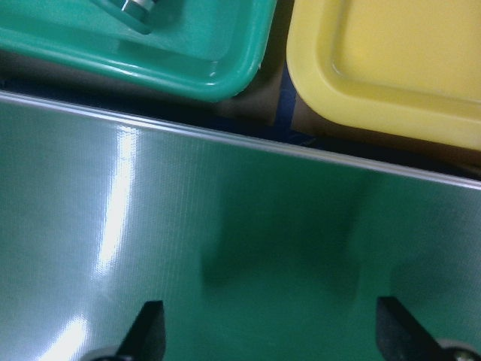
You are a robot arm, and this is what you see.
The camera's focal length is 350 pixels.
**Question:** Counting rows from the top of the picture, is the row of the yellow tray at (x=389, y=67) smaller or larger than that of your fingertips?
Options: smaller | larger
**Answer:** smaller

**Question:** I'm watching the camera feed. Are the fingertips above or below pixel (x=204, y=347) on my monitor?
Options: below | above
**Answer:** above

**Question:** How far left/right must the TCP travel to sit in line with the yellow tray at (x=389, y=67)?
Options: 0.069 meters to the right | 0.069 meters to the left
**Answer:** 0.069 meters to the right

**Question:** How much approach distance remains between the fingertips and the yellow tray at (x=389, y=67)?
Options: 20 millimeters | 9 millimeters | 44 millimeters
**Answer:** 44 millimeters

